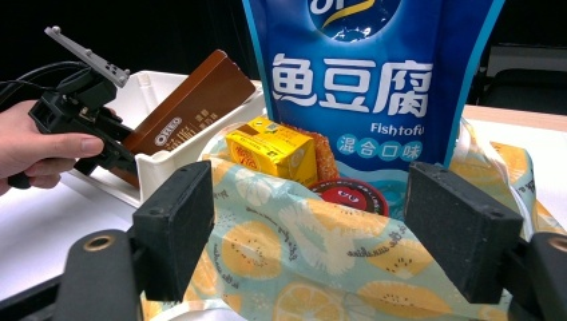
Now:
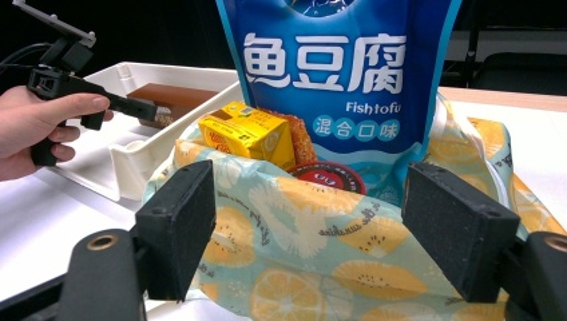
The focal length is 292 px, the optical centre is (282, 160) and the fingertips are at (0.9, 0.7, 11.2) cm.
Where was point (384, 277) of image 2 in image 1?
[409, 297]
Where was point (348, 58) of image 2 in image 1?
[374, 81]
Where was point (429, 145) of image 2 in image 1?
[450, 166]
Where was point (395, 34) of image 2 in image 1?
[422, 61]
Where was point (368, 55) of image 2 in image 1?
[394, 79]
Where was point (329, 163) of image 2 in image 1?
[352, 181]
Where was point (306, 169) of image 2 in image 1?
[329, 185]
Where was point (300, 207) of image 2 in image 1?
[329, 229]
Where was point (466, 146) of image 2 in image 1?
[487, 169]
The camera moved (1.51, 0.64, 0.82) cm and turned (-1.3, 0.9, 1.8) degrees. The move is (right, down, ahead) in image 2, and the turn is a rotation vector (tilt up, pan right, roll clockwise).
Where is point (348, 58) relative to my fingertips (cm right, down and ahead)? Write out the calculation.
Match in image 1: (374, 81)
Lens distortion: small
With the camera's turn undone = (374, 81) rotated by (1.3, -0.9, -1.8) degrees = (367, 71)
Disparity in x = 367 - 348 = 19 px
Pixels from centre = 367 - 282 = 85 px
Depth = (focal length * move right - pixels from centre * move ahead) / disparity = (292 * 1.51 - 85 * 0.82) / 19 = (440.92 - 69.7) / 19 = 371.22 / 19 = 19.5 cm
Right of the camera = (x - centre x) * depth / focal length = (348 - 282) * 19.5 / 292 = 4.4 cm
Down from the camera = (y - centre y) * depth / focal length = (58 - 160) * 19.5 / 292 = -6.8 cm
Offset = (right, down, depth) - fingertips = (4.4, -6.8, 19.5) - (0.9, 0.7, 11.2) = (3.5, -7.5, 8.3) cm
Between the fingers? no
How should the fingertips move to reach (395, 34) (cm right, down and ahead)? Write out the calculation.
Match in image 1: (422, 61)
Lens distortion: small
With the camera's turn undone = (422, 61) rotated by (1.3, -0.9, -1.8) degrees = (414, 50)
Disparity in x = 414 - 395 = 19 px
Pixels from centre = 414 - 282 = 132 px
Depth = (focal length * move right - pixels from centre * move ahead) / disparity = (292 * 1.51 - 132 * 0.82) / 19 = (440.92 - 108.24) / 19 = 332.68 / 19 = 17.5 cm
Right of the camera = (x - centre x) * depth / focal length = (395 - 282) * 17.5 / 292 = 6.8 cm
Down from the camera = (y - centre y) * depth / focal length = (34 - 160) * 17.5 / 292 = -7.6 cm
Offset = (right, down, depth) - fingertips = (6.8, -7.6, 17.5) - (0.9, 0.7, 11.2) = (5.9, -8.3, 6.3) cm
Between the fingers? no
